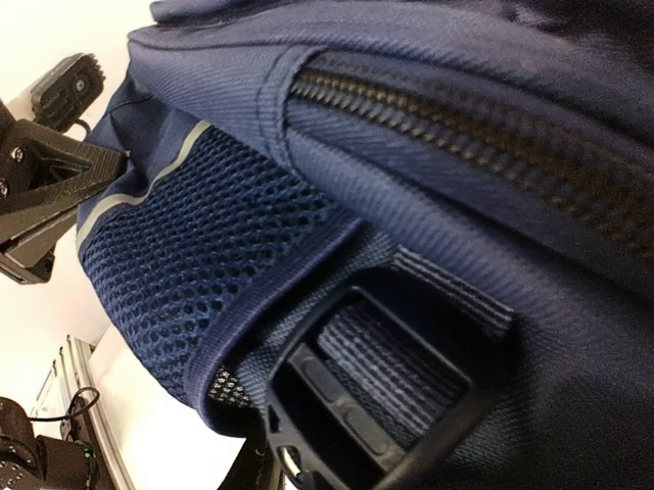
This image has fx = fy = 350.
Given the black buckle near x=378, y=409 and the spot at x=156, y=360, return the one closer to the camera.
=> The black buckle near x=378, y=409
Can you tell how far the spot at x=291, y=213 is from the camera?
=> 79 mm
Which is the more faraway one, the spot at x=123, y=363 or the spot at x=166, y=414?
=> The spot at x=123, y=363
